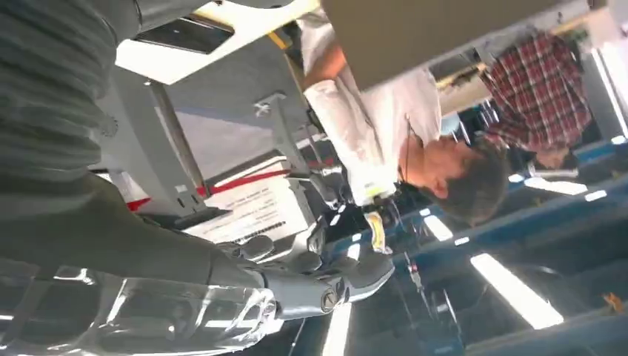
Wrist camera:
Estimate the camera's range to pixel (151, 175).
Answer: 1.27 m
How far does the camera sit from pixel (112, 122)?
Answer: 1.29 m
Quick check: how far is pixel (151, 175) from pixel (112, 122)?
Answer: 0.27 m
